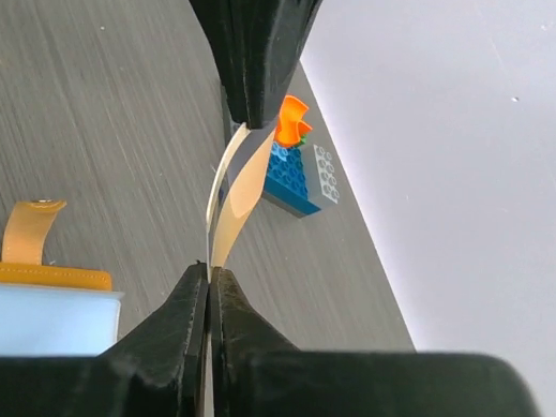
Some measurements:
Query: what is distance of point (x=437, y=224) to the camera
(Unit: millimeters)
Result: About 683 millimetres.
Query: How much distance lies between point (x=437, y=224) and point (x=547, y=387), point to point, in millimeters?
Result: About 248 millimetres.
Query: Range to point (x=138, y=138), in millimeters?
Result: About 352 millimetres.
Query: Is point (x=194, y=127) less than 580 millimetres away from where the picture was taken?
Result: Yes.
